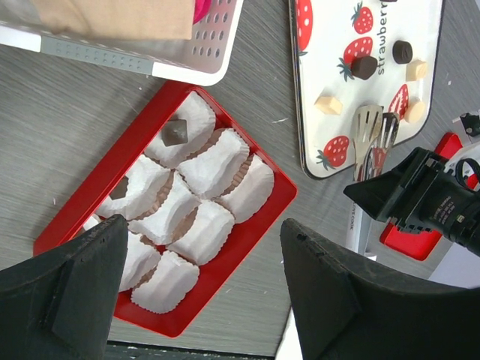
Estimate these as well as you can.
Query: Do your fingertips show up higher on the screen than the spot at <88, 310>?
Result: Yes.
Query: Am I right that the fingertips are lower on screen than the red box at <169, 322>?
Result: No.
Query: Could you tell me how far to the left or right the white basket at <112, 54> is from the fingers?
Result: 68 mm left.
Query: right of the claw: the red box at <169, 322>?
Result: No.
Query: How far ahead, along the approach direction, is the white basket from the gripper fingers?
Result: 141 mm.
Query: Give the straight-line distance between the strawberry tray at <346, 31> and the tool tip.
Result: 391 mm.
